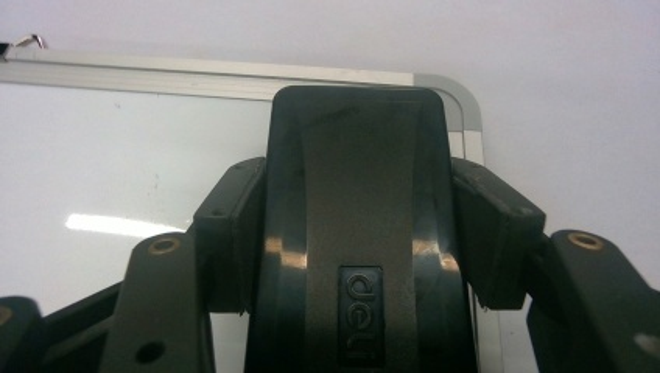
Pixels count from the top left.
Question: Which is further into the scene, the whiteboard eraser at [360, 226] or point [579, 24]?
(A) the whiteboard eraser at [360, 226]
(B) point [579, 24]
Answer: (B)

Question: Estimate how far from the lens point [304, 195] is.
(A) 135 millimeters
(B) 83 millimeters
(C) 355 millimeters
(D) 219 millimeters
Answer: (B)

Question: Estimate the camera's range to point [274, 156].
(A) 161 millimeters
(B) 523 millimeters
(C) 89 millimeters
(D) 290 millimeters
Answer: (C)

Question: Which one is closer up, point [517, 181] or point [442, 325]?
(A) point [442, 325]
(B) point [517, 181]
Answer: (A)

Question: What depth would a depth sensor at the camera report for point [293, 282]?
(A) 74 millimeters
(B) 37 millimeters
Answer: (A)

